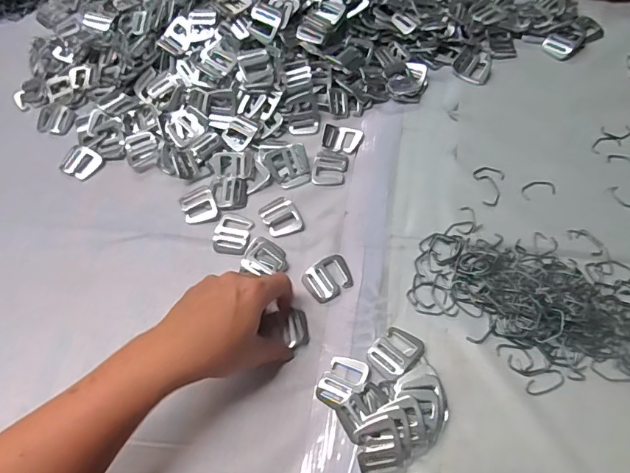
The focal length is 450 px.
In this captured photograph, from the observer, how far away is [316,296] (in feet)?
1.389

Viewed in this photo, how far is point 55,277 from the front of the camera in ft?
1.495

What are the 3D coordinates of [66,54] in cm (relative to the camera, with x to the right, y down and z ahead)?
(-31.8, -23.3, 57.5)

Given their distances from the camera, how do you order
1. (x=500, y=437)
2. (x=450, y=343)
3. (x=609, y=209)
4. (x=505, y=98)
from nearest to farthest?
(x=500, y=437) → (x=450, y=343) → (x=609, y=209) → (x=505, y=98)

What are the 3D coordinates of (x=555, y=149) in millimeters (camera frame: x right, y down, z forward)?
(261, -94, 487)

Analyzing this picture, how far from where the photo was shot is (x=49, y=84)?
564 mm

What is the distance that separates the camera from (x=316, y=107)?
524 mm

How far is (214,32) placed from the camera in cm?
53.7

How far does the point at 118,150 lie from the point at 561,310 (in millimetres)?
487

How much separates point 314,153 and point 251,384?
25.1 centimetres

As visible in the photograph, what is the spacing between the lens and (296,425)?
376 millimetres

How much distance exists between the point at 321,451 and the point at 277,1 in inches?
18.89

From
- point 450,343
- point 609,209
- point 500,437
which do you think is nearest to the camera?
point 500,437

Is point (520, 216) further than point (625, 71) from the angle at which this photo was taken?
No

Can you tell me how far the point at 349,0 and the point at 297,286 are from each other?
354 mm

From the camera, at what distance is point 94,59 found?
57.0 cm

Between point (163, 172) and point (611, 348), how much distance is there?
1.546 feet

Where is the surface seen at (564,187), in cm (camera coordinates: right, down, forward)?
(25.8, -5.1, 46.5)

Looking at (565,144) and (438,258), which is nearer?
(438,258)

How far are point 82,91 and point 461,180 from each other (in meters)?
0.466

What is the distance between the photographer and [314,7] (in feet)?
1.748

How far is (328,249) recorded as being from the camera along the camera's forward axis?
0.448 m

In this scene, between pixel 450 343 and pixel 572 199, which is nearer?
pixel 450 343
